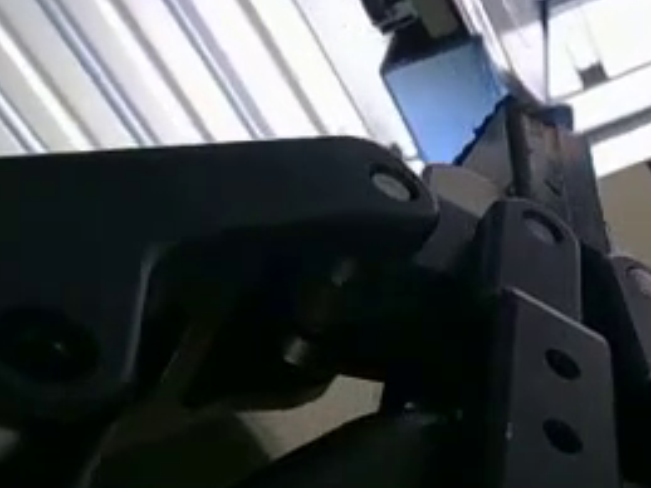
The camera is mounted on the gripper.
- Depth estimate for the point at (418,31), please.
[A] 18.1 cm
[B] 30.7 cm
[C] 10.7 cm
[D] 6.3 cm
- [A] 18.1 cm
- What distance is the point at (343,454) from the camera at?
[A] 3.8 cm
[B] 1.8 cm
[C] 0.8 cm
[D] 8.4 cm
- [D] 8.4 cm
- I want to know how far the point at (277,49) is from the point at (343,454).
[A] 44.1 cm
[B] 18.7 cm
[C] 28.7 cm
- [C] 28.7 cm
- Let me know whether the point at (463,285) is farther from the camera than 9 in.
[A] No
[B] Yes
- [A] No
